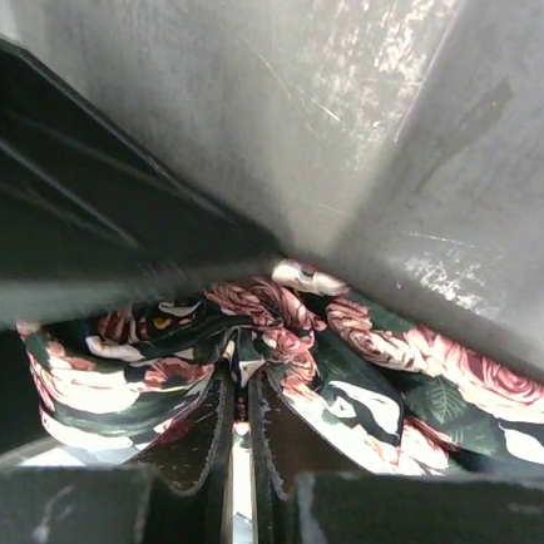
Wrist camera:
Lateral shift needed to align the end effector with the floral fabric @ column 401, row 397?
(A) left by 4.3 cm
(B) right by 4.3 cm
B
